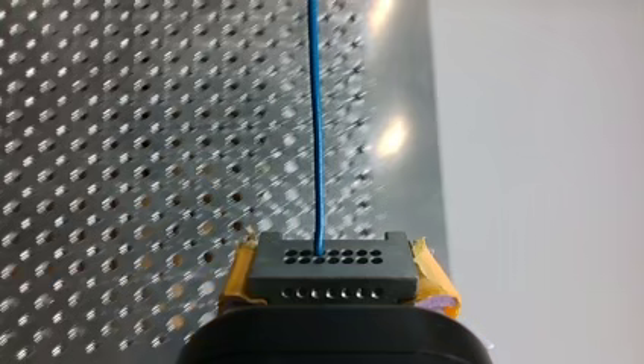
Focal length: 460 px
Pixel 350,235 and the connector located at 331,266 are 8 inches apart.
From where the picture was taken, pixel 327,132 is about 13 inches away.
Measured point to point, pixel 134,163 and pixel 327,132 are 5 inches apart.
The camera is separated from the connector located at 331,266 by 4 inches.
Pixel 350,235 sits 13 inches from the camera.
Along the camera's viewing axis, pixel 152,319 is 12 inches out.
From the lens, pixel 378,114 is about 13 inches away.
The z-distance from the camera to pixel 257,132 is 13 inches.
